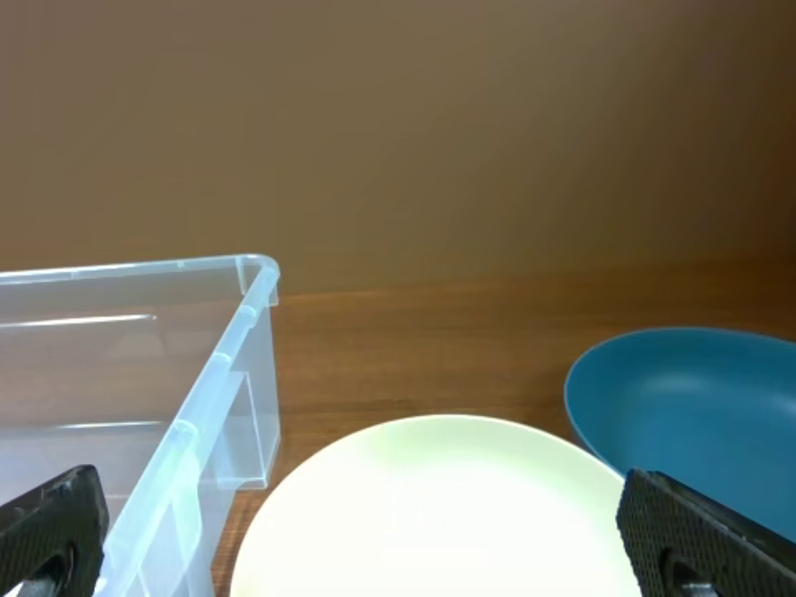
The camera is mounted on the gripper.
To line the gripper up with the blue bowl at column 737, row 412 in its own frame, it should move 10.1 inches to the right and 6.4 inches down.
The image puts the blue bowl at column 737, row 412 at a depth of 15.0 inches.
